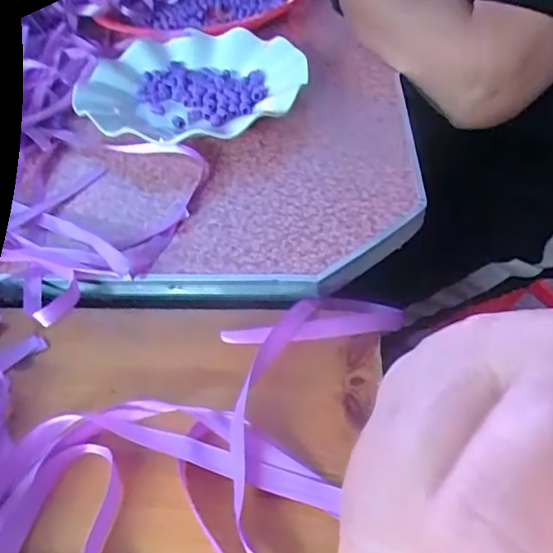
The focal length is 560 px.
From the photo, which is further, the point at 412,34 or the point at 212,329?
the point at 412,34

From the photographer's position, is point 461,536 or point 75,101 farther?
point 75,101

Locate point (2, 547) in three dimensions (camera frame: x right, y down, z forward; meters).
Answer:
(-0.107, 0.106, 0.220)

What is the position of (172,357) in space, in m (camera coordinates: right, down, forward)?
(-0.053, 0.042, 0.289)

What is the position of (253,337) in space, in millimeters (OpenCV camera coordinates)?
(-12, 31, 289)

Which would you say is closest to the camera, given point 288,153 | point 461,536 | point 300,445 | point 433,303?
point 461,536

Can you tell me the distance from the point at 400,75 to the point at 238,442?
1.240 feet

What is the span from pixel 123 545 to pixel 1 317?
0.522 feet

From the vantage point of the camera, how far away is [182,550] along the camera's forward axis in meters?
0.219

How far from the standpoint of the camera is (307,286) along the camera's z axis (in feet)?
1.061

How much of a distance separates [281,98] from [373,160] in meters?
0.100

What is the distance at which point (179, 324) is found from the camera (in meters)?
0.304

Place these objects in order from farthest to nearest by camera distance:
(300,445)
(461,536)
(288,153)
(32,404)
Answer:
(288,153) > (32,404) > (300,445) > (461,536)

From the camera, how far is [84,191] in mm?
399

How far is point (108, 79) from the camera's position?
49.0 cm

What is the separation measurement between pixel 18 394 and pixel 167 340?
3.04 inches

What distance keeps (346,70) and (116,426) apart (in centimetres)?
40.3

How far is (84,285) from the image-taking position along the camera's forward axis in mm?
333

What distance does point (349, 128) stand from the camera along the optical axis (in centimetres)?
43.5

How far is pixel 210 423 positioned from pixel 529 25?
39.0 cm

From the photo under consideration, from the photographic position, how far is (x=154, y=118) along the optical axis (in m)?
0.462

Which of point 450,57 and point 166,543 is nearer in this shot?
point 166,543

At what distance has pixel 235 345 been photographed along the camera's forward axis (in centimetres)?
29.1
